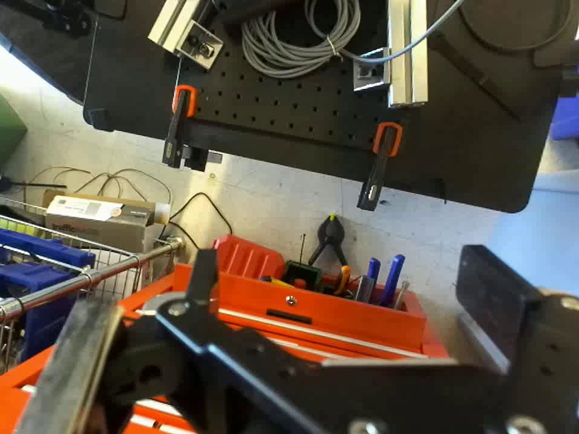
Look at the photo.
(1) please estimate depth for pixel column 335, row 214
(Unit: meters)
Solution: Its depth is about 1.358 meters.
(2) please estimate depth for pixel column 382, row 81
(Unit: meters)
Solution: Its depth is about 0.525 meters.
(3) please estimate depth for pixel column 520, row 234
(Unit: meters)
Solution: Its depth is about 1.120 meters.
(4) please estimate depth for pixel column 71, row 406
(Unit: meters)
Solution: Its depth is about 0.080 meters.
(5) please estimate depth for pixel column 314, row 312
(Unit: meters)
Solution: Its depth is about 0.940 meters.
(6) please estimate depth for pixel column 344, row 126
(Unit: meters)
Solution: Its depth is about 0.576 meters.
